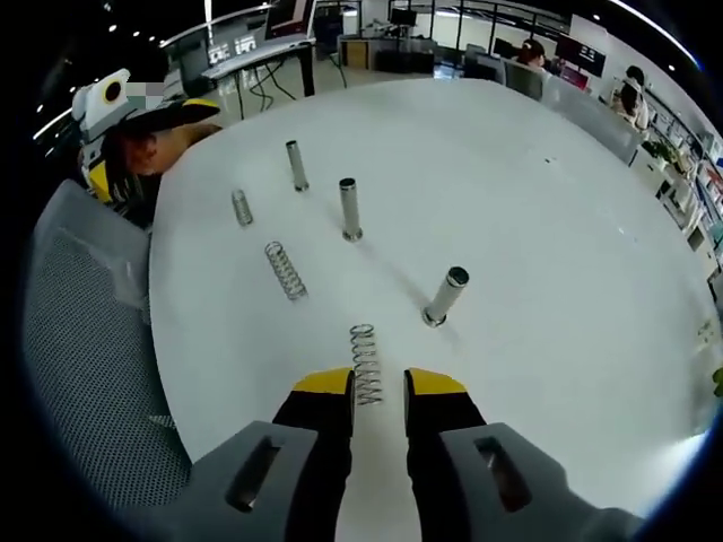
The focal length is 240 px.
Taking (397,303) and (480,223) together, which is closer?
(397,303)

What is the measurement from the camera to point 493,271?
181 millimetres

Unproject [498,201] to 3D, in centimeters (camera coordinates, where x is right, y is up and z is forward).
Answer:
(14.1, 7.3, 23.1)

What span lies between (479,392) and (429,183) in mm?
208

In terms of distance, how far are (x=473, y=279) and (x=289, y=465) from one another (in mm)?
174

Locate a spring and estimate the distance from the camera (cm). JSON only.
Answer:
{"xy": [364, 359], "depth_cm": 14.6}

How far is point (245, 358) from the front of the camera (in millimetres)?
144

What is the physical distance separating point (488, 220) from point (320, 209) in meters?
0.166

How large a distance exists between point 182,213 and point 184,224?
2.8 cm

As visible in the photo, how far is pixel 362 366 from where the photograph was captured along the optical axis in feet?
0.471

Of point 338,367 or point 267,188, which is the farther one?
point 267,188

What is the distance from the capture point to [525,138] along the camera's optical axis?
0.351 metres

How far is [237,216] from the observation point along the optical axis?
22.3 centimetres

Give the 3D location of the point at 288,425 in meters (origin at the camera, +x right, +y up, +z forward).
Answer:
(-0.026, -0.050, 0.061)

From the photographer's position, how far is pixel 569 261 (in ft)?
0.610

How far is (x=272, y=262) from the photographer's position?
0.621 ft

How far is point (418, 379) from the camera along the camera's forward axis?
0.093m

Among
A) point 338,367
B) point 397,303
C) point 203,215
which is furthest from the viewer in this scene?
point 203,215
